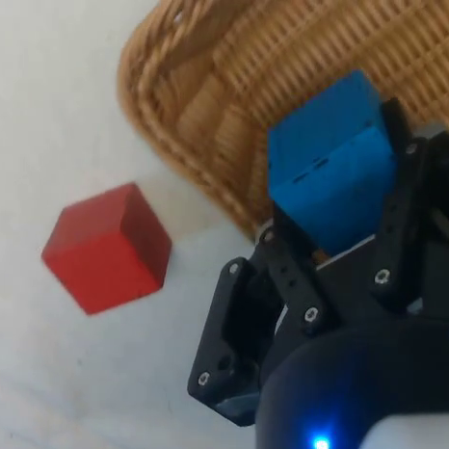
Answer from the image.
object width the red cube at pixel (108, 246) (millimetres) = 70
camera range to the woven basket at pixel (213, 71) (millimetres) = 299
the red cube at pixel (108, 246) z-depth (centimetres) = 31.6
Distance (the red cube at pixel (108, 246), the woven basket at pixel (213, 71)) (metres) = 0.108
